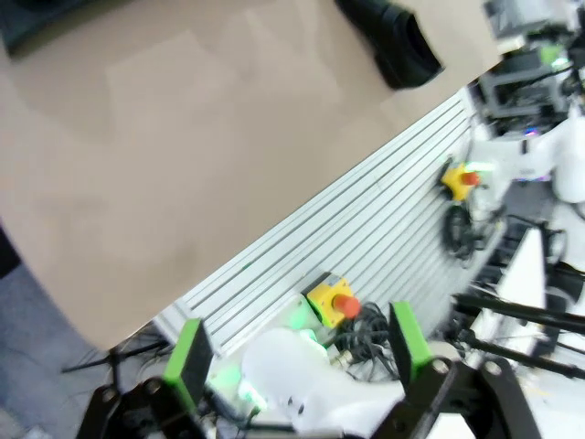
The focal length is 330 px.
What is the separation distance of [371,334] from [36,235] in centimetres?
67.5

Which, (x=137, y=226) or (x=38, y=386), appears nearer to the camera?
(x=137, y=226)

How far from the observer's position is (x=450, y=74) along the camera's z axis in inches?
25.19

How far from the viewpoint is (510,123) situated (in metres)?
2.399

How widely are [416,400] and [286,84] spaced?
43.1 centimetres

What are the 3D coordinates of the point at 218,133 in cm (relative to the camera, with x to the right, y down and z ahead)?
(-9.5, -11.2, 39.0)

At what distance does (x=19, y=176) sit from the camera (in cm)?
26.9

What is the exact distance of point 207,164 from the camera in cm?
38.7

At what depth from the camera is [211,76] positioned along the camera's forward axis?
0.377 meters

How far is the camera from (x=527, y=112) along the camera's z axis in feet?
6.942

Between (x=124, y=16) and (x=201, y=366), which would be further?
(x=124, y=16)

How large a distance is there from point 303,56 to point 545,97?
268.9cm

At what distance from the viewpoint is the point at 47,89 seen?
0.899 ft

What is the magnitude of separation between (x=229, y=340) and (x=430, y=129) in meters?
0.710

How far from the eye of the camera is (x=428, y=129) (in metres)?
0.809

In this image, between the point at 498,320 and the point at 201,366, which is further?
the point at 498,320

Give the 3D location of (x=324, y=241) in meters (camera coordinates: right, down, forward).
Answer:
(0.056, 0.034, 0.659)
